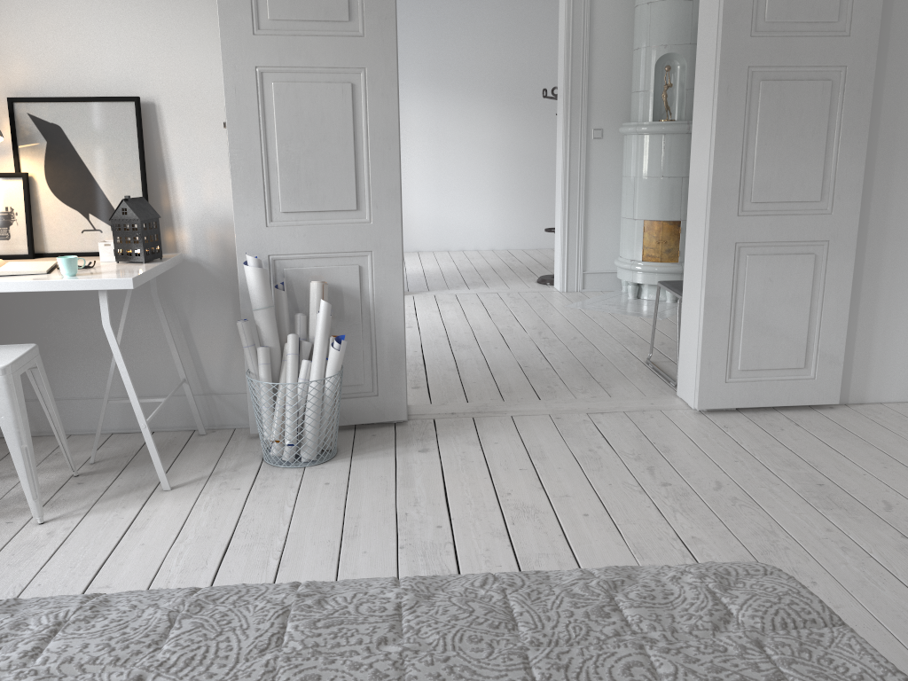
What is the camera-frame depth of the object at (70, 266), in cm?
265.4
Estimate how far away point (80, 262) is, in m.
2.780
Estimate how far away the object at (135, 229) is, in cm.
296.3
